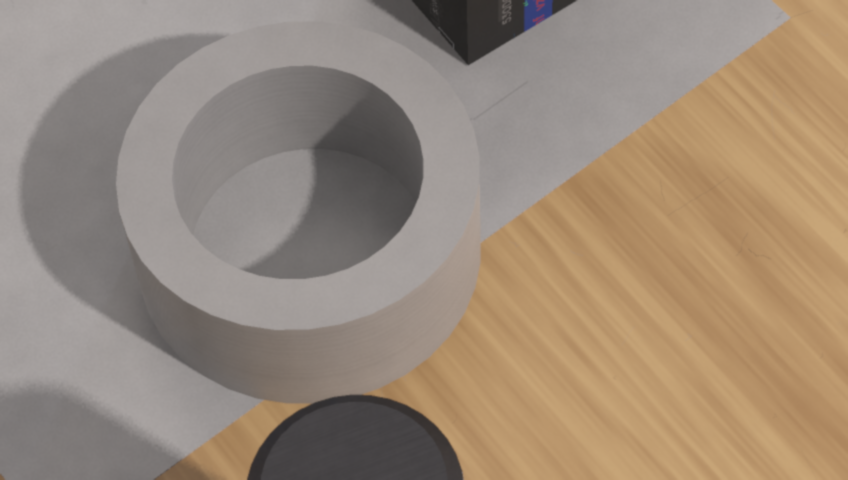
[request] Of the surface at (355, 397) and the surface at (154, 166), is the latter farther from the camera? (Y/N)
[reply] Y.
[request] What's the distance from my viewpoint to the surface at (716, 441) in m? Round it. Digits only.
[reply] 0.71
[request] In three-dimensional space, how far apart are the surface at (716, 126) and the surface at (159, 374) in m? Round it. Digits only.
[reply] 0.20
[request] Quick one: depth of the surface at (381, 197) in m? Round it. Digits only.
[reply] 0.76
